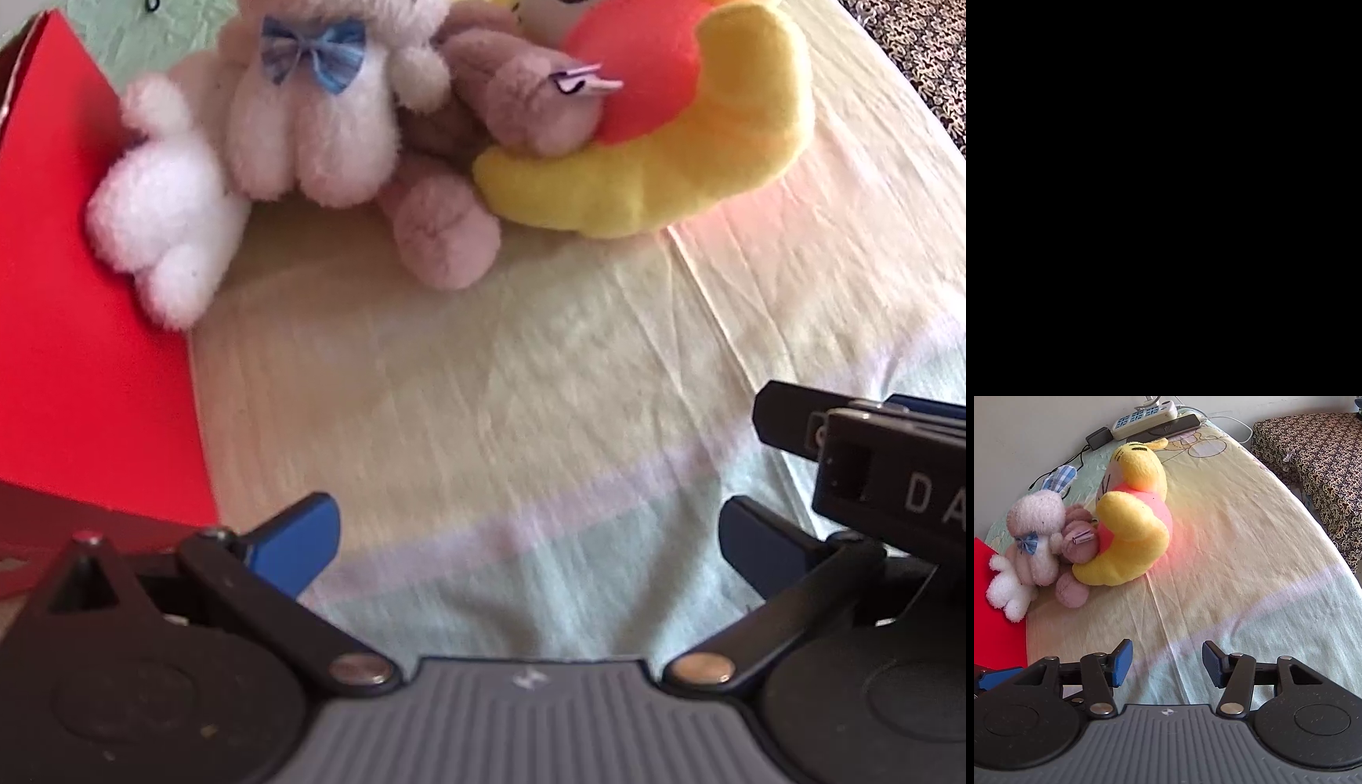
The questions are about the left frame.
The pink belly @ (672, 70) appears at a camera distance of 16.8 cm.
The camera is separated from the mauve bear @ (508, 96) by 16.9 cm.
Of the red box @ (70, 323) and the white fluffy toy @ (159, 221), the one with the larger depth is the white fluffy toy.
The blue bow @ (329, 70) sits 17.5 cm from the camera.
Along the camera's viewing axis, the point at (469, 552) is 20.1 cm out.
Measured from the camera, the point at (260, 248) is 24.8 cm away.
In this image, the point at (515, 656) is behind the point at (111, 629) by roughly 12.6 cm.
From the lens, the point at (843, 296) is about 21.0 cm away.
